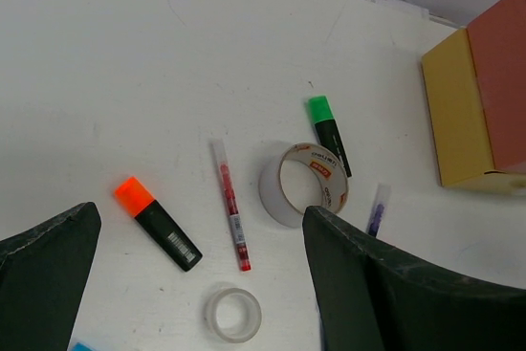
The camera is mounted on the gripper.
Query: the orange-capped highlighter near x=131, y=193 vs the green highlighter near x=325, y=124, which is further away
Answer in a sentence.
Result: The green highlighter sits farther back.
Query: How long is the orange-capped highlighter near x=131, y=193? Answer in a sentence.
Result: I'd put the orange-capped highlighter near x=131, y=193 at 104 millimeters.
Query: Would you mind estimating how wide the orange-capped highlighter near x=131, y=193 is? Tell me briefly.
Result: roughly 26 millimeters
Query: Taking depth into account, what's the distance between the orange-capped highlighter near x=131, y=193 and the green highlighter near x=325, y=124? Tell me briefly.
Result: Around 244 millimeters, point to point.
